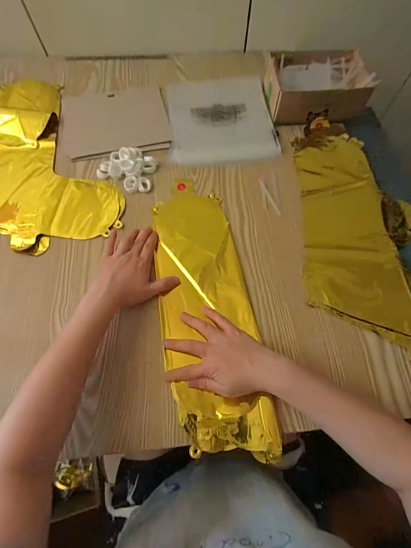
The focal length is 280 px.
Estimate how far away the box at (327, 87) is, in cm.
57.0
